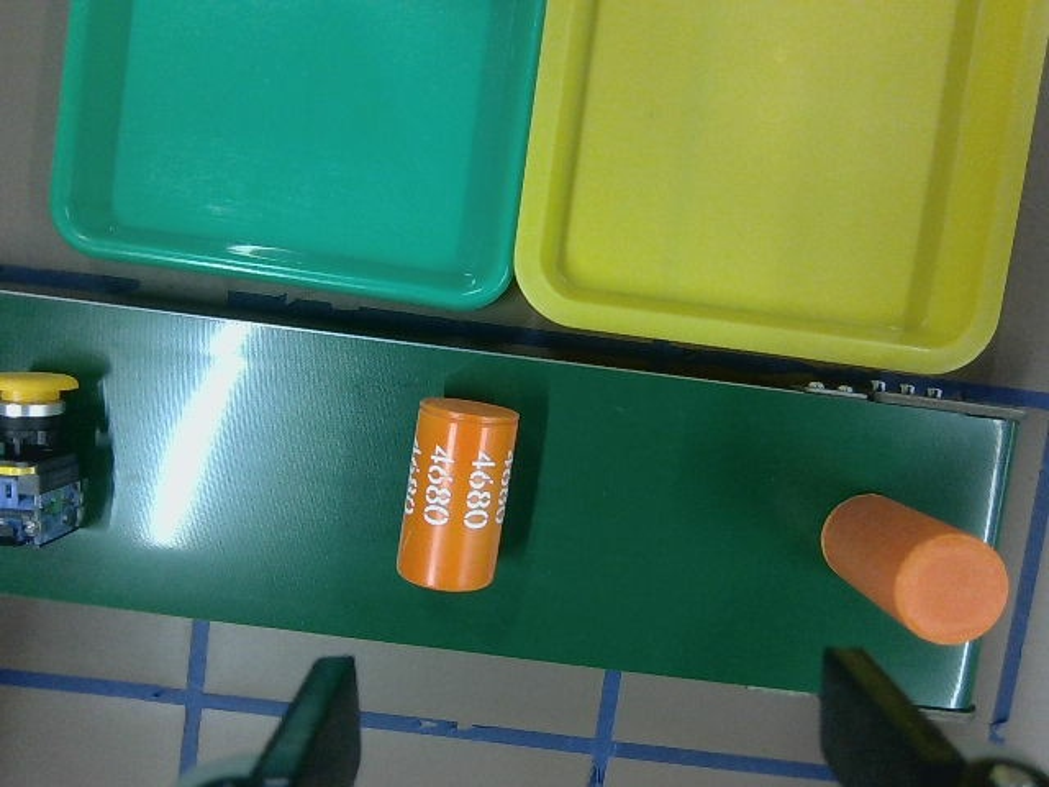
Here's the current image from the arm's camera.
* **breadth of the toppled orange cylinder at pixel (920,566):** 4.5cm
